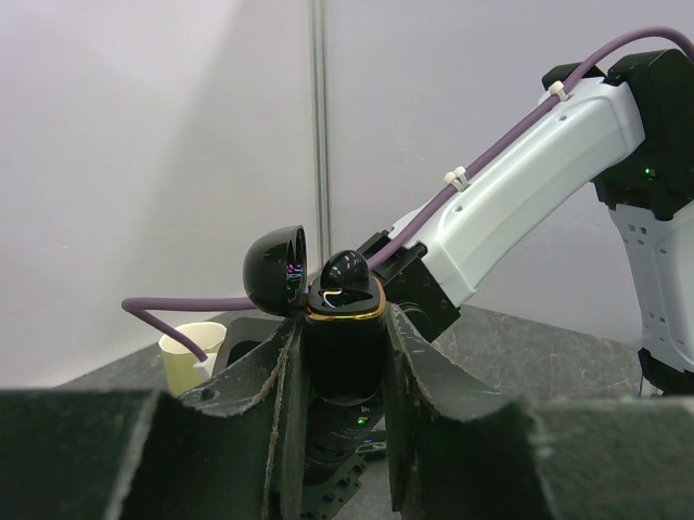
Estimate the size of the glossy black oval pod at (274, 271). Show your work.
Actual size ≈ 2.4 cm
Endpoints: (274, 231), (274, 314)
Size in the image = 314 - 231 = 83 px
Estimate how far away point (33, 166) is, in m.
0.585
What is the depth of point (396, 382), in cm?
9.5
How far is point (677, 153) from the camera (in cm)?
28.1
